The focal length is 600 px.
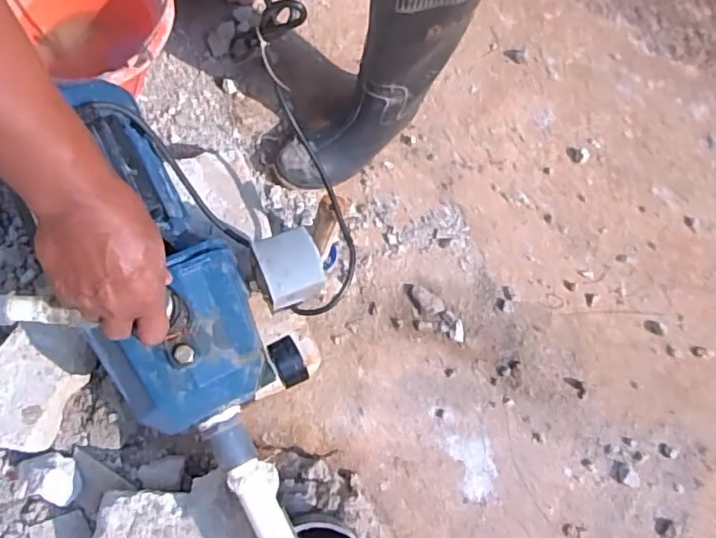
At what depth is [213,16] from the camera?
97.6cm

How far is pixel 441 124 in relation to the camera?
1020mm

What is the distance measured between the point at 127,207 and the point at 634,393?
33.74 inches

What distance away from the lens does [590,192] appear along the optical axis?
106.4 cm

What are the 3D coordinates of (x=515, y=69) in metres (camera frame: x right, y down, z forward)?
(0.266, -0.346, 1.072)

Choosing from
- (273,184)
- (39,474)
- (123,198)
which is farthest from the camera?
(273,184)

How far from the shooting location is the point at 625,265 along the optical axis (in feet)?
3.419

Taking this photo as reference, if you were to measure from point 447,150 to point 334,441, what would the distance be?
502mm

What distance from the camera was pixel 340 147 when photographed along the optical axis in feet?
2.926

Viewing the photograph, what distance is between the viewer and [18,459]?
729 millimetres

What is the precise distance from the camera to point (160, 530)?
674 mm

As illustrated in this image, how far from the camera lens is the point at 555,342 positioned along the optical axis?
3.235 ft

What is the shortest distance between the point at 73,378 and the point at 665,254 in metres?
0.933

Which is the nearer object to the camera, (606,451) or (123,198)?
(123,198)

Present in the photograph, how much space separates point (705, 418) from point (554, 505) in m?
0.284

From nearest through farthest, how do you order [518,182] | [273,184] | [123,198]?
[123,198], [273,184], [518,182]

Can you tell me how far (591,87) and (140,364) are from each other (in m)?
0.911

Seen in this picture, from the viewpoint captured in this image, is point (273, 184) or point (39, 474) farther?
point (273, 184)

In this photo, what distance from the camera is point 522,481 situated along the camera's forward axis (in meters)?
0.902

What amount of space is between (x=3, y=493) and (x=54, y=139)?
61.7 centimetres

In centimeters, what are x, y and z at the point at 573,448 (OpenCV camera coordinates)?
(30.9, 26.3, 93.4)

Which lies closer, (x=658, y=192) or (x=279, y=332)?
(x=279, y=332)

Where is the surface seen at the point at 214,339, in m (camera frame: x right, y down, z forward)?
(-0.141, 0.068, 0.566)
